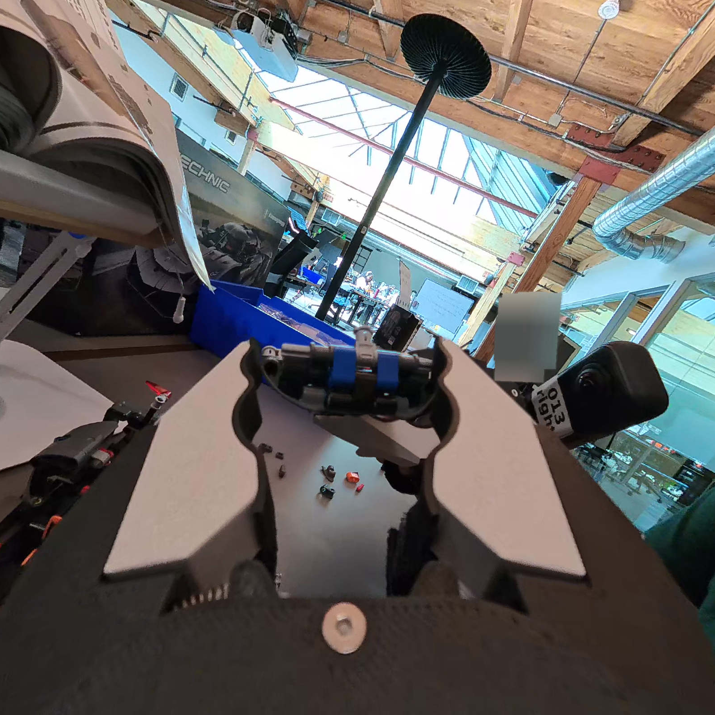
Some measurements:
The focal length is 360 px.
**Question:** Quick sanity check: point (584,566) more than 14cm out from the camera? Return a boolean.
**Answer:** False

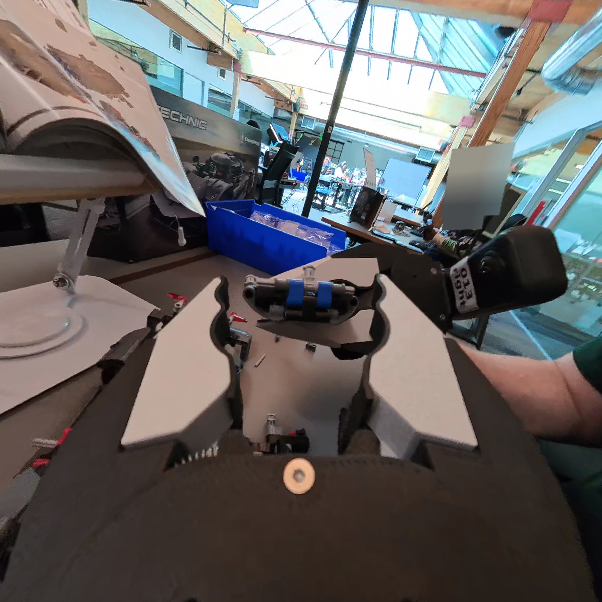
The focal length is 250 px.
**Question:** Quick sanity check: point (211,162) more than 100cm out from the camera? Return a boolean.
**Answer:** False

